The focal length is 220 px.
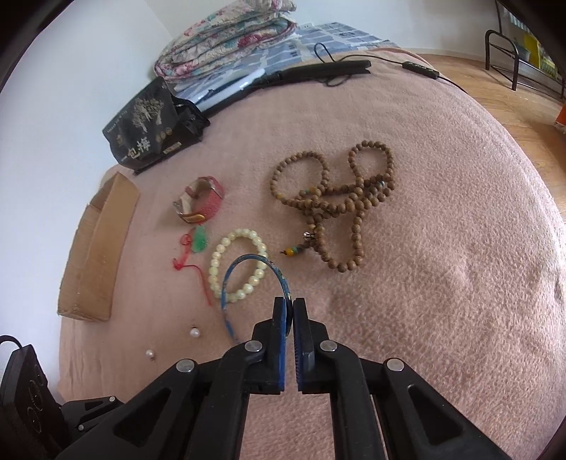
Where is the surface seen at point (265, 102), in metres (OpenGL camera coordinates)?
(-0.032, 0.246, -0.316)

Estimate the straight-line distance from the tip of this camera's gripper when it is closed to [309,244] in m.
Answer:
0.053

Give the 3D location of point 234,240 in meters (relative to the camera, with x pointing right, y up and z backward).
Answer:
(-0.045, 0.005, -0.194)

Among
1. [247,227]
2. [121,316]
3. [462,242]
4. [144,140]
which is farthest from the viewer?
[144,140]

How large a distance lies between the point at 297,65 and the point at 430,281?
488 millimetres

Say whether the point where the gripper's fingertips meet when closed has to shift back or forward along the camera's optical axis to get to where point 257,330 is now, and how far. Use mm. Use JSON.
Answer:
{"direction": "back", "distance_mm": 35}

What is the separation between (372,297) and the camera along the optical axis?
0.430 ft

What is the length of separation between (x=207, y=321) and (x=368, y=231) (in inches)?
5.83

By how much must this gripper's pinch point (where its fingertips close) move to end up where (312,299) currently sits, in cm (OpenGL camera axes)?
(1.9, 0.0, -1.7)

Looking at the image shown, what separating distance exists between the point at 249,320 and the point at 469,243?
0.176 m

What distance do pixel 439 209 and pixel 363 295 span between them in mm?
92

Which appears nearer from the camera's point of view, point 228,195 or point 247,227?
point 247,227

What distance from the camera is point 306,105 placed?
26.5 centimetres

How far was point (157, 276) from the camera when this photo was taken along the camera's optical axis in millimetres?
216

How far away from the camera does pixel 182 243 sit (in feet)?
0.730

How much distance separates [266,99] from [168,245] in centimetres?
29.1

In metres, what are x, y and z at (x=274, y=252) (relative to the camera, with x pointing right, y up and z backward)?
(-0.008, -0.006, -0.173)

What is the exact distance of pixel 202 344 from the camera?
16.0 cm

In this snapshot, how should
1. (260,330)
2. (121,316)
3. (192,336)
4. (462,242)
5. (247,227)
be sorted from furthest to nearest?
(121,316), (247,227), (192,336), (462,242), (260,330)

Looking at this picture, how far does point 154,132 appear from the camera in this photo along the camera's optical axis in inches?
12.52

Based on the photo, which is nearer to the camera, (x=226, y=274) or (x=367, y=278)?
(x=367, y=278)

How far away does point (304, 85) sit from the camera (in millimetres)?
302

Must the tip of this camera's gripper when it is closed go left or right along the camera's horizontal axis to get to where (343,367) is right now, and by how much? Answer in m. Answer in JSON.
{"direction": "right", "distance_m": 0.019}

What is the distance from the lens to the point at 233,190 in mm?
227

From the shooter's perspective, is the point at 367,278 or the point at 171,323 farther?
the point at 171,323

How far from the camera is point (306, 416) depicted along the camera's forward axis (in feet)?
0.362

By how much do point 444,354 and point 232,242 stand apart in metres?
0.189
